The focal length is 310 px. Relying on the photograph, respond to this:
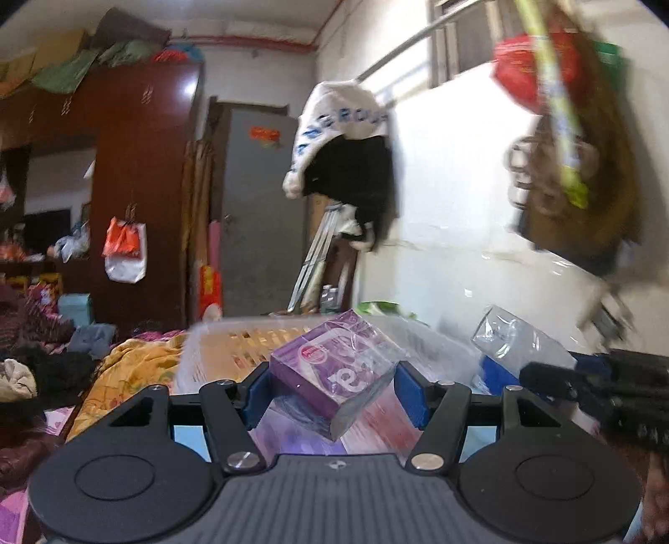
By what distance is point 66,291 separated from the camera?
1789 mm

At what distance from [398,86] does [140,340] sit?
5.497 ft

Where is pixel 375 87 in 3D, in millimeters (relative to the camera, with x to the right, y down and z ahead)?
(234, -1198, 1480)

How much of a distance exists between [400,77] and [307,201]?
1.633 m

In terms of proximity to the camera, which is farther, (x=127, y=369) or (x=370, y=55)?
(x=370, y=55)

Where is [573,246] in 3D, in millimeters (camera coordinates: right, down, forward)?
(436, -92, 439)

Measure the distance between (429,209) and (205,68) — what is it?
2.697m

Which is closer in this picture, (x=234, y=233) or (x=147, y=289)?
(x=147, y=289)

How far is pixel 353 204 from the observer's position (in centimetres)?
133.6

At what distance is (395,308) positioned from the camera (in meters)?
1.045

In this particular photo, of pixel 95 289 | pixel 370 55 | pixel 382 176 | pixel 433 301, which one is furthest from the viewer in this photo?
pixel 95 289

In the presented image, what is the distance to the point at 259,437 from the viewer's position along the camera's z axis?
224 millimetres

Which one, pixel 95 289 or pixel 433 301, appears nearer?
pixel 433 301

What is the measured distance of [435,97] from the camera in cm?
104.3

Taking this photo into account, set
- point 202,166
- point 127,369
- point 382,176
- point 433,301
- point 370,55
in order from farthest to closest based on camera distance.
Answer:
1. point 202,166
2. point 370,55
3. point 382,176
4. point 433,301
5. point 127,369

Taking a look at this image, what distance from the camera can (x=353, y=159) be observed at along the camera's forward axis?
1.322 m

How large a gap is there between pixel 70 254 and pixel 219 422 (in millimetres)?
2686

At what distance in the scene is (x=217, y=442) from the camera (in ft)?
0.216

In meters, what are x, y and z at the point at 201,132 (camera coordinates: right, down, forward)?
(-1.216, -1.514, 2.381)

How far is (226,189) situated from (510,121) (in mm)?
2275

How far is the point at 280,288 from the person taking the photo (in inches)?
109.62

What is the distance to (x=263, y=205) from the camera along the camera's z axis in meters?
2.589

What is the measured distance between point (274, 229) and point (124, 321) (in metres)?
1.501
